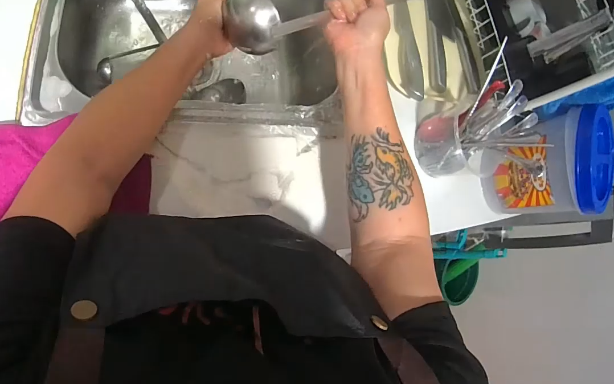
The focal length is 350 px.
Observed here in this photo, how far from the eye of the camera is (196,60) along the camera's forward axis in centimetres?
35.6

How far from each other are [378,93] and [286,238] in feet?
0.596

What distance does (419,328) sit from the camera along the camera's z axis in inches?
9.96

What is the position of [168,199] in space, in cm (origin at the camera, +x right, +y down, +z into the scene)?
(-15.2, 1.0, 37.0)

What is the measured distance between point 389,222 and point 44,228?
295mm

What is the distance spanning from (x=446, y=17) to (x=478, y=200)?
34.1 centimetres

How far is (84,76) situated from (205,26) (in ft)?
0.804

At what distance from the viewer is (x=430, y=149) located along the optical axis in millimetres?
502

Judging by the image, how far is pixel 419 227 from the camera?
0.347 m

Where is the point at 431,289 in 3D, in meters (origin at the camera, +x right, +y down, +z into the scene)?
(0.121, 0.093, 0.310)

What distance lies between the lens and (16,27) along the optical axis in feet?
0.939

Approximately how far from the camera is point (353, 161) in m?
0.367

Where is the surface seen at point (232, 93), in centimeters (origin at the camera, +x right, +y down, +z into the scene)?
(-11.9, -16.0, 55.1)

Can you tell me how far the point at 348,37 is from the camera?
363mm

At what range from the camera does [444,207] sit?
0.581 m

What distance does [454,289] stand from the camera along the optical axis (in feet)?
5.325
